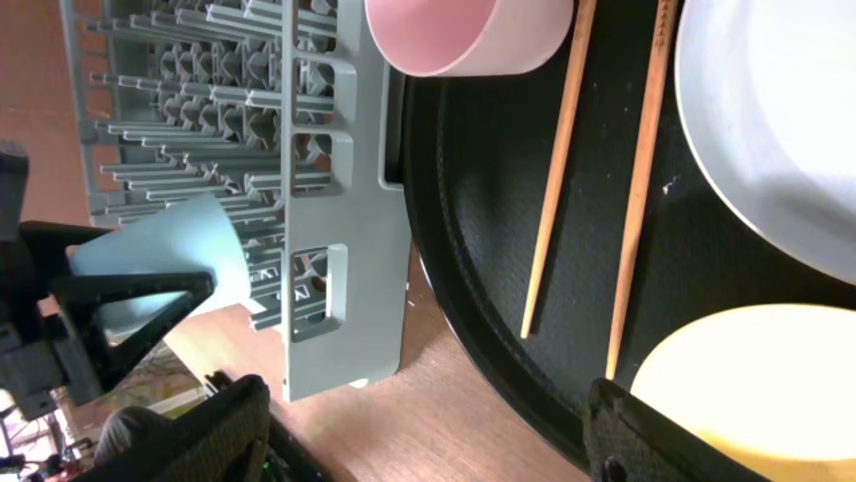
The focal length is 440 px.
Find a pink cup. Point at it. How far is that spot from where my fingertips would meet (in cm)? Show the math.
Where the fingertips would meet: pixel (423, 399), depth ≈ 9.5 cm
Pink cup: pixel (442, 38), depth ≈ 20.3 cm
Ahead = object depth − fingertip depth = 20.3 − 9.5 = 10.8 cm
Right of the fingertips ≈ 0.9 cm
Down from the fingertips ≈ -13.0 cm
Straight-line distance = √(ahead² + right² + down²) = √(10.8² + 0.9² + (-13.0)²) = 16.9 cm
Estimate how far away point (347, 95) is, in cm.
25.8
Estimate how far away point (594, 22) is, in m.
0.21
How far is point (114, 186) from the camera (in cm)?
58.2
